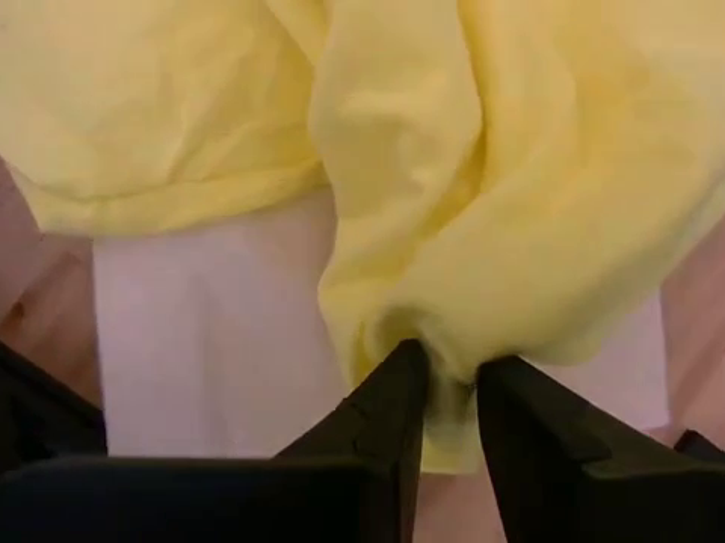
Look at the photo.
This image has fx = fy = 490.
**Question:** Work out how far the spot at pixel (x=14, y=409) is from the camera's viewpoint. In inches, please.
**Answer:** 5.8 in

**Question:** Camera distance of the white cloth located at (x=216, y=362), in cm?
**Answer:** 15.3 cm

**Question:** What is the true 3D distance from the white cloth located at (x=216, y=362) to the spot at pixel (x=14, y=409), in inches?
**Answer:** 2.3 in

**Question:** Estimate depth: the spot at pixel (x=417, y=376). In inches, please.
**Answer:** 3.4 in

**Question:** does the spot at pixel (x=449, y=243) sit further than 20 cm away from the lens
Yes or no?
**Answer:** no

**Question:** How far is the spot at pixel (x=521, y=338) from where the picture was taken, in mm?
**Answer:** 106 mm

